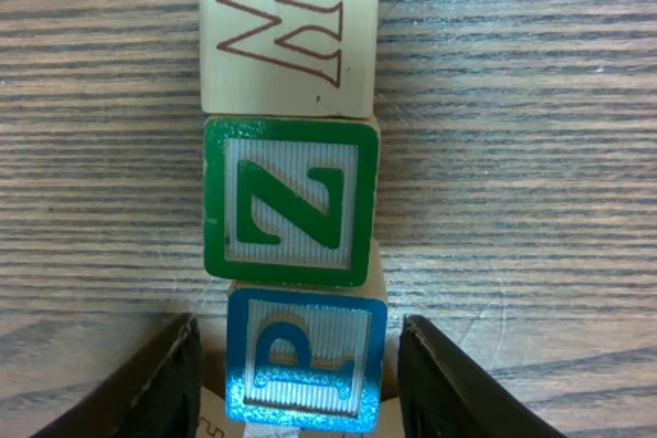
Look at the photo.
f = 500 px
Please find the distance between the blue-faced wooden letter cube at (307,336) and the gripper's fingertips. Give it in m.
0.003 metres.
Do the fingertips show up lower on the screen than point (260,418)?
Nope.
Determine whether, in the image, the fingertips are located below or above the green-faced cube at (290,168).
Below.
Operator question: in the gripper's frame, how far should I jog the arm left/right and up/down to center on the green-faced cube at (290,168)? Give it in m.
0.001 metres to the left, 0.034 metres up.
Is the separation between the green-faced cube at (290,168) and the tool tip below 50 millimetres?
yep
